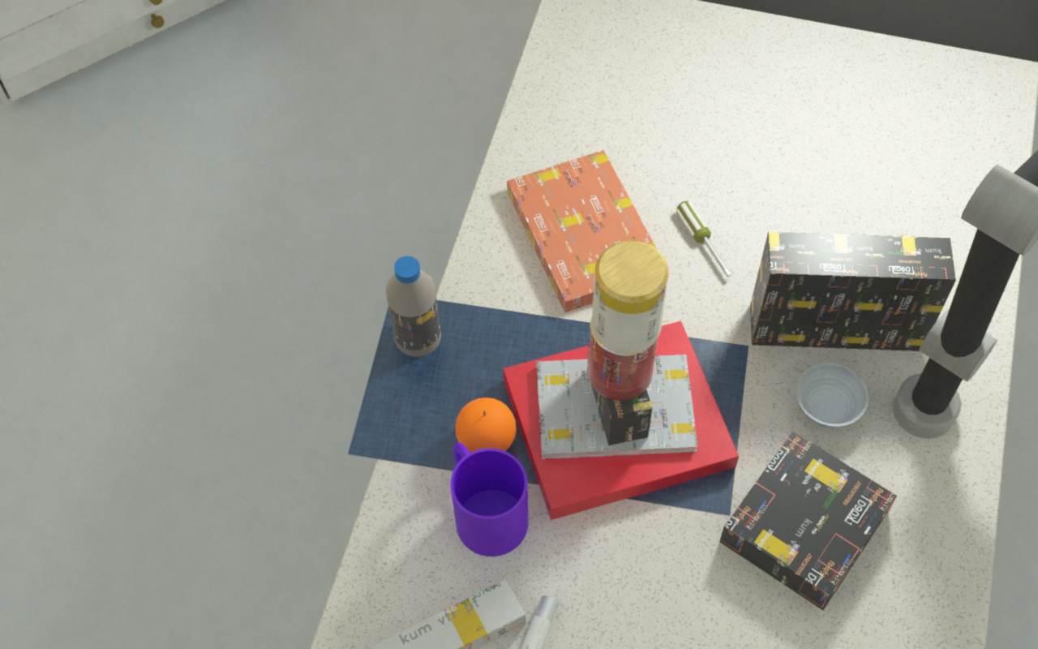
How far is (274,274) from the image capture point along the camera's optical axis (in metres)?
2.57

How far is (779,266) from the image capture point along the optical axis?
5.119 ft

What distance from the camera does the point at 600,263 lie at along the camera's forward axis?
1355 millimetres

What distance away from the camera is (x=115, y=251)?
260.1 cm

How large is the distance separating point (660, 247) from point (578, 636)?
1.760 feet

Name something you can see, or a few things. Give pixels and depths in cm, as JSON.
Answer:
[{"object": "box", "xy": [575, 221], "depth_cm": 176.5}]

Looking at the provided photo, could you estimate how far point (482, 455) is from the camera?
151.2cm

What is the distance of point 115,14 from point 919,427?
6.054ft

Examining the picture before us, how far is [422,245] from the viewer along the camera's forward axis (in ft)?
8.52

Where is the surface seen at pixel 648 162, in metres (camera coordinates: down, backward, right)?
(-0.221, -1.848, 0.177)

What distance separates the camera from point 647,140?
6.126 ft

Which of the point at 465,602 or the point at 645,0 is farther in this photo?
the point at 645,0

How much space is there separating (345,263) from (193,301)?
11.51 inches

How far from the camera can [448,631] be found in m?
1.48

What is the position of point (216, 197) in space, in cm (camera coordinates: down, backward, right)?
(-25.0, -266.5, -59.8)

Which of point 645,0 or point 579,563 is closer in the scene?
point 579,563

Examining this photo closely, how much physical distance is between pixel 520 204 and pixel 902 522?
62.6 cm

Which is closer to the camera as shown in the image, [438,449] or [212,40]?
[438,449]
